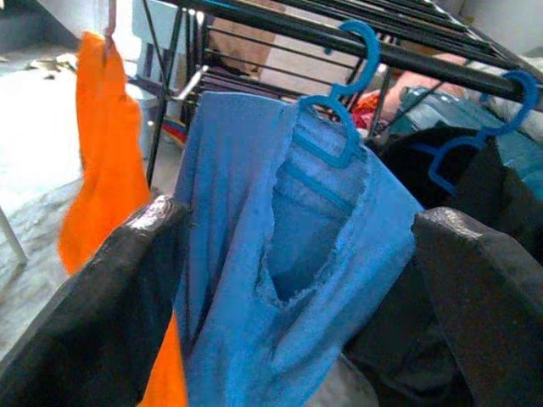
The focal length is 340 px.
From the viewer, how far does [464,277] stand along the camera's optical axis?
7.8cm

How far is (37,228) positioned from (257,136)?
103.4cm

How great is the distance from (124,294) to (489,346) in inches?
2.90

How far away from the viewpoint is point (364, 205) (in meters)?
0.328

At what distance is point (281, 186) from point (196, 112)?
139 mm

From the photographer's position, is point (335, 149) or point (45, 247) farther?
point (45, 247)

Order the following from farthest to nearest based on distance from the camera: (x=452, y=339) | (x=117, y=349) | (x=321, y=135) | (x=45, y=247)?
(x=45, y=247) > (x=321, y=135) > (x=452, y=339) > (x=117, y=349)

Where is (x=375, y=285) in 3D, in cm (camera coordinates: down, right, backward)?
(8.4, 10.3, -33.8)

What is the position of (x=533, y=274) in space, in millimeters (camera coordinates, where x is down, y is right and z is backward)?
(14, 50, -65)

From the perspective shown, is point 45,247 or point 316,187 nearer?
point 316,187

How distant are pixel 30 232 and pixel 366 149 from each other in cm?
113.3

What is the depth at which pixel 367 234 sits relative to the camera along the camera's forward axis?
329 millimetres

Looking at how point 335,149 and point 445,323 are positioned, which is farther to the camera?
point 335,149

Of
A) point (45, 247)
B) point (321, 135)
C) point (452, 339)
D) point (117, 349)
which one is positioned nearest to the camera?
point (117, 349)

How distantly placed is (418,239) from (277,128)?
0.274 m

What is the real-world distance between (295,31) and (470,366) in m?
0.269

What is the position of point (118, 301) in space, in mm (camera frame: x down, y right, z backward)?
(18, -27, -61)

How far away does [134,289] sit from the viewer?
6.6 centimetres

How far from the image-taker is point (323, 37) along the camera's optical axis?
28.4 cm

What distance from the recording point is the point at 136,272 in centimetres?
6.6

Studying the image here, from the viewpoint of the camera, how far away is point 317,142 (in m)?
0.349

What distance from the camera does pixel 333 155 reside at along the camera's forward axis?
13.72 inches

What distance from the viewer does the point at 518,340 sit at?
63mm
